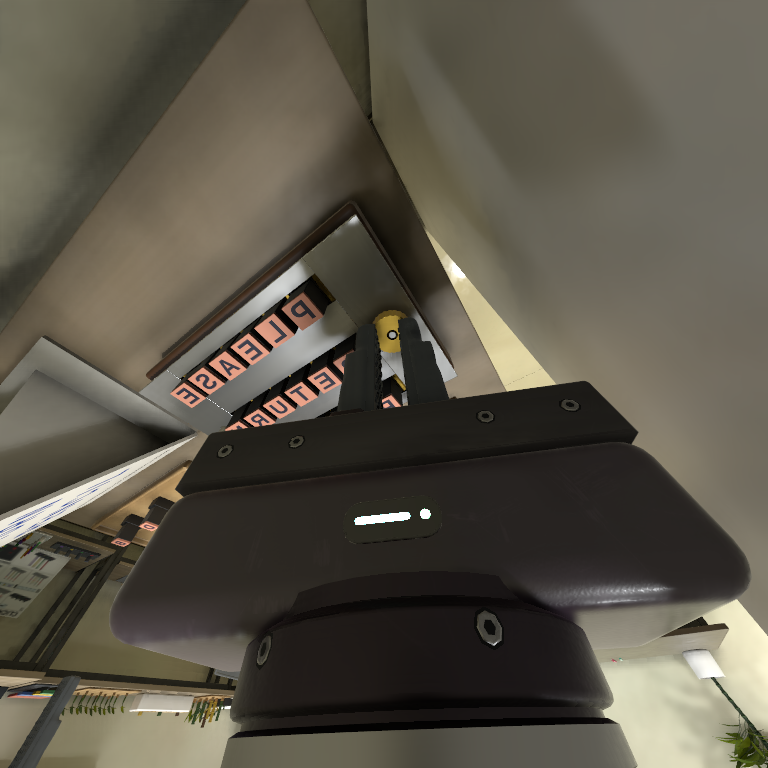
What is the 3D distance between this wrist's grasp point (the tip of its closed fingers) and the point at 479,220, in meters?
0.130

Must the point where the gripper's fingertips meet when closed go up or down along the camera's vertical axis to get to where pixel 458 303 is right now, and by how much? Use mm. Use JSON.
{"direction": "up", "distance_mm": 32}

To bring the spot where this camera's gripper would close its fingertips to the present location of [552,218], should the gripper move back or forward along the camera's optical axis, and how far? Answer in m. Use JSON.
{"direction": "back", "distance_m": 0.054}

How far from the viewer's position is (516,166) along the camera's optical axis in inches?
4.45

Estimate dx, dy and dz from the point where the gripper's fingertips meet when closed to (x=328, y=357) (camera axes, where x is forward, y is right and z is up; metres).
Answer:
(0.016, -0.039, -0.011)

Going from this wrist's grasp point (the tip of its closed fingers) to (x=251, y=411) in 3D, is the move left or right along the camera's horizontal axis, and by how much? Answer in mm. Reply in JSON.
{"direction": "left", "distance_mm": 96}

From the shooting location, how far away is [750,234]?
47 mm

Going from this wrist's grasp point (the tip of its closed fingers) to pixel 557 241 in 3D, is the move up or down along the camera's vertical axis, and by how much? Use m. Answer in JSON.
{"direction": "up", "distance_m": 0.030}

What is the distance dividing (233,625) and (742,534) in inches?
6.20

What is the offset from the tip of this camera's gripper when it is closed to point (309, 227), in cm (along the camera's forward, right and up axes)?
(1.1, -4.9, 7.0)

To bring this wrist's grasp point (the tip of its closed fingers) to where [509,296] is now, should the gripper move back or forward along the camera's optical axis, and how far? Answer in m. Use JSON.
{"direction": "forward", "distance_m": 0.086}

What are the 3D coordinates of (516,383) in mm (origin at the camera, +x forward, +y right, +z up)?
(1259, 606, 2)

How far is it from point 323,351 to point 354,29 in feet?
1.026

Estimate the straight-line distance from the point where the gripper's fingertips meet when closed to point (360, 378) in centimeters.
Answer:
5.5

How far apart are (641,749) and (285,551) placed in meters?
2.532

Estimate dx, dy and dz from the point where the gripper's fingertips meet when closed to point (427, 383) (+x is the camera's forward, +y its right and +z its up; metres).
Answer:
(-0.057, 0.014, -0.028)

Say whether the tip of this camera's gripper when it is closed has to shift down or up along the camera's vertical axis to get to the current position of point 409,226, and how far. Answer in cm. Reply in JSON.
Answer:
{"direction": "up", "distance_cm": 7.1}

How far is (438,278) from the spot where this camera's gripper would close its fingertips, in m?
0.066

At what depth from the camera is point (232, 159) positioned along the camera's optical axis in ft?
0.495

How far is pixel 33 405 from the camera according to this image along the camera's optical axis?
21.7cm
